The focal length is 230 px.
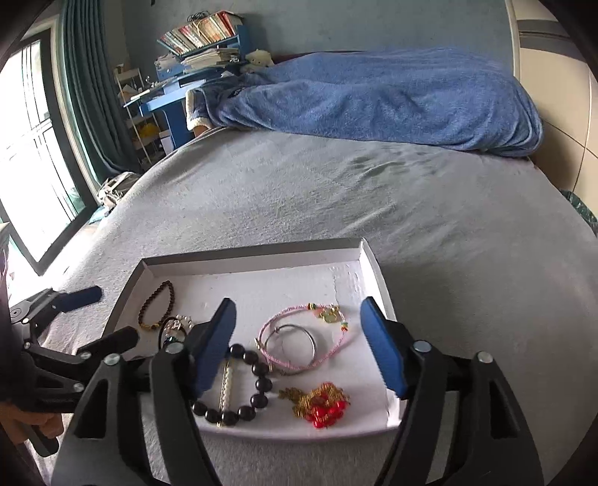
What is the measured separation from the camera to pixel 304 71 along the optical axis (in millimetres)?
800

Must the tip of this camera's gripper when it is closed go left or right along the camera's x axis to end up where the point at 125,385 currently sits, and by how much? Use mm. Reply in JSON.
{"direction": "left", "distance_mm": 61}

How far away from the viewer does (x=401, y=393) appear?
0.202 ft

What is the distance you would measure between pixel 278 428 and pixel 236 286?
0.163 m

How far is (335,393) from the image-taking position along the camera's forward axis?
14.0 cm

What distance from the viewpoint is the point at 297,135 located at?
2.378 feet

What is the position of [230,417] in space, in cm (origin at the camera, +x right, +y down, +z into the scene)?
(-5.2, 13.5, 13.8)

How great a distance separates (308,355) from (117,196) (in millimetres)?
1567

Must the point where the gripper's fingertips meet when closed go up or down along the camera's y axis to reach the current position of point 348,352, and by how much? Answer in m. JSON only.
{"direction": "down", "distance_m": 0.058}

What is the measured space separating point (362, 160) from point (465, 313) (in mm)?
406

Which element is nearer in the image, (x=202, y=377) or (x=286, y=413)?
(x=202, y=377)

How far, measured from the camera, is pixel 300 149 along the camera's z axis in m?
0.595

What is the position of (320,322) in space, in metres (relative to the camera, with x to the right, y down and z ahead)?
(0.024, 0.073, 0.211)

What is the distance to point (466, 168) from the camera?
0.439m

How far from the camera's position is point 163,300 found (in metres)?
0.251

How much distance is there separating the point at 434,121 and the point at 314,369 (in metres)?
0.745

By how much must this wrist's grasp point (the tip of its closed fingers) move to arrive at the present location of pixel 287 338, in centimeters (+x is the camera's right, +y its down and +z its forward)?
(-0.9, 5.0, 7.3)

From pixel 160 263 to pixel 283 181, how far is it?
274mm

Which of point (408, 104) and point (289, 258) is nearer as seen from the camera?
point (289, 258)

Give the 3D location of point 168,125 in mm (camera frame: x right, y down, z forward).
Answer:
(-1001, -938, 1426)

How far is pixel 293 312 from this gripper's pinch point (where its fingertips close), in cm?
9.8

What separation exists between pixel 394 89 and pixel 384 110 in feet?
0.365

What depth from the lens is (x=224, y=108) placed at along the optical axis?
2.477 feet

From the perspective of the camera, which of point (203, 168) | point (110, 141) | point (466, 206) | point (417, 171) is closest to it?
point (466, 206)

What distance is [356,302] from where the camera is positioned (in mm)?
221

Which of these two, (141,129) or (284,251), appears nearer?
(284,251)

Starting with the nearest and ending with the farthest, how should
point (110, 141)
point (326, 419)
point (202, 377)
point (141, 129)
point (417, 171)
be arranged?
1. point (202, 377)
2. point (326, 419)
3. point (417, 171)
4. point (110, 141)
5. point (141, 129)
